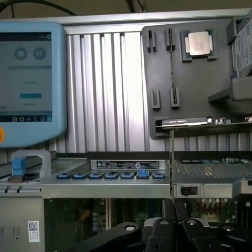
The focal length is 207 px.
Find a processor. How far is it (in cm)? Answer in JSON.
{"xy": [199, 42], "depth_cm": 38.1}
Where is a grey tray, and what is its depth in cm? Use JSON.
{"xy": [199, 88], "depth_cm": 39.6}
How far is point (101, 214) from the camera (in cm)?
39.0
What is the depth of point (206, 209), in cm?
38.5
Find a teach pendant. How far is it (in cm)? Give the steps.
Location: (21, 78)
Edges: (27, 22), (27, 146)
Size in pixels = 146 - 22 = 124 px
Real size ≈ 22.3 cm
Depth = focal length × real size / size in pixels = 207 × 22.3 / 124 = 37.2 cm
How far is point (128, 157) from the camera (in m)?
0.39
